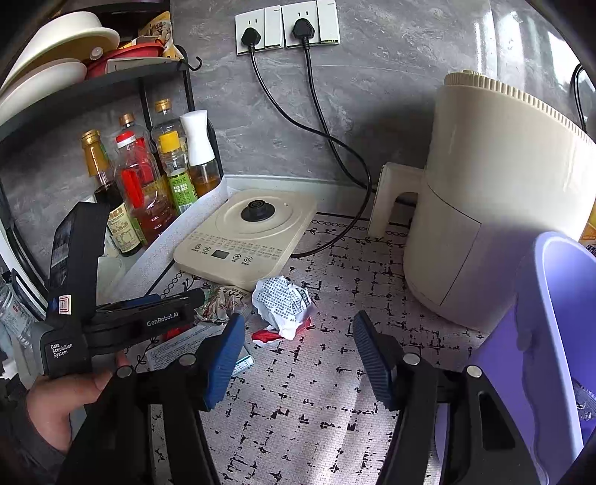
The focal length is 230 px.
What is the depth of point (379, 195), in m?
0.271
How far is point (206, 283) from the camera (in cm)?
29.8
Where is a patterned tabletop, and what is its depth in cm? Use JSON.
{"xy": [317, 392], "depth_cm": 18.7}
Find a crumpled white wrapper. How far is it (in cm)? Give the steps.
Location: (283, 302)
Endpoints: (267, 321), (294, 284)
Apparent span = √((294 - 267)² + (321 - 284)²) = 46 px
Real span ≈ 4.4 cm
Depth = focal length × real span / apparent span = 230 × 4.4 / 46 = 22.0 cm
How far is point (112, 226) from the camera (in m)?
0.306
